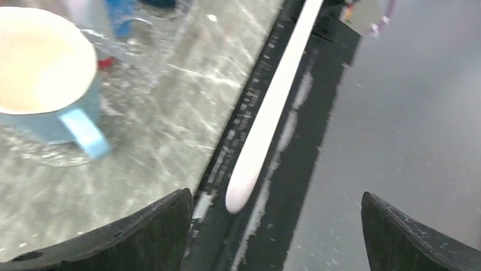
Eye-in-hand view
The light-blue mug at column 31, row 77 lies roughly 25.8 cm from the fingertips.
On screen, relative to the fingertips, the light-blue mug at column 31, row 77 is higher.
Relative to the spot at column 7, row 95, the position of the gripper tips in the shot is lower.
